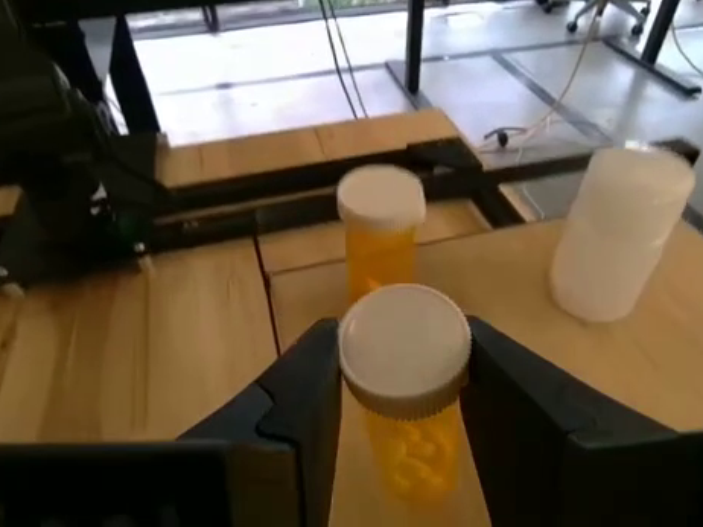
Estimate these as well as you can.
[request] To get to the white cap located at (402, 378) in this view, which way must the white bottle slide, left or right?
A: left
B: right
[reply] A
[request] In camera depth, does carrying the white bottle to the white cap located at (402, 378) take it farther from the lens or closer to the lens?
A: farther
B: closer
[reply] B
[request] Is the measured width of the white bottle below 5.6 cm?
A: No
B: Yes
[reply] B
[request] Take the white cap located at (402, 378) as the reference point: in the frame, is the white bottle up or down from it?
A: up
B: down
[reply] A
